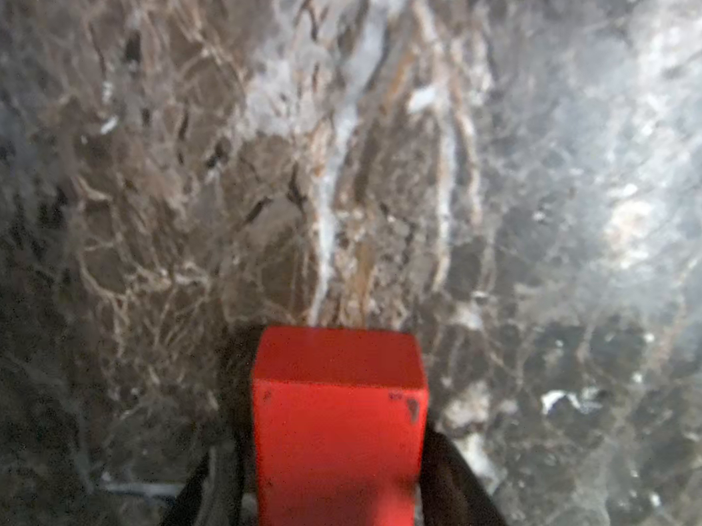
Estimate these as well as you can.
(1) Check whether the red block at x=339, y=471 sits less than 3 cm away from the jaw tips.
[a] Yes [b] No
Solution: [a] Yes
